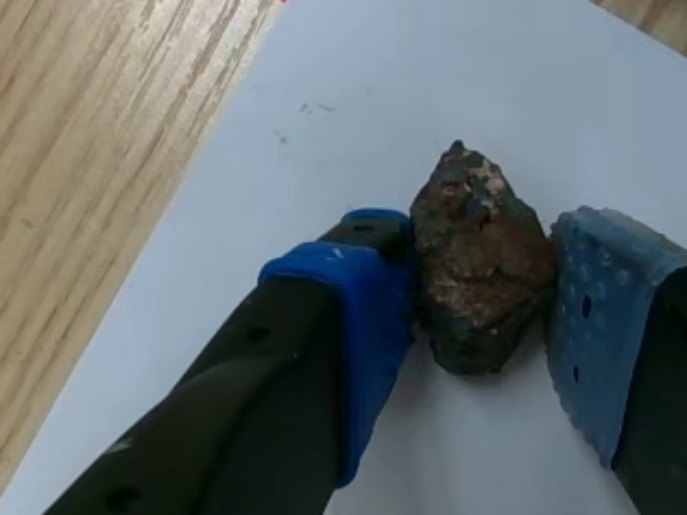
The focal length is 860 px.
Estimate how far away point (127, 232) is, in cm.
11.9
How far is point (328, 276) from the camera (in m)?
0.104
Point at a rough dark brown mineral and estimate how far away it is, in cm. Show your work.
Pixel: (487, 260)
Edges: (418, 261), (553, 251)
Size in pixels = √((553 - 418)² + (261 - 251)²) = 135 px
True size ≈ 1.9 cm
Distance = focal length · true size / size in pixels = 860 · 1.9 / 135 = 12.1 cm
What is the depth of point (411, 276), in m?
0.123
